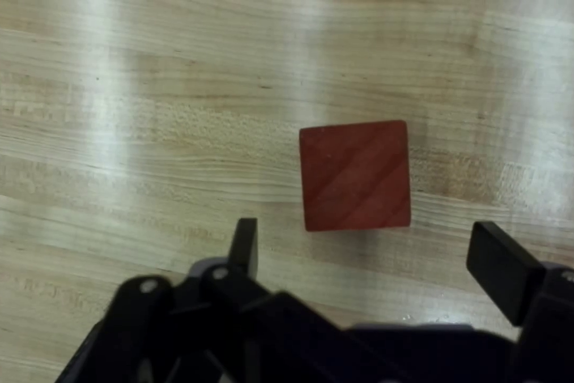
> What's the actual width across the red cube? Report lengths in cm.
4.7
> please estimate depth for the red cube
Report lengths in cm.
17.4
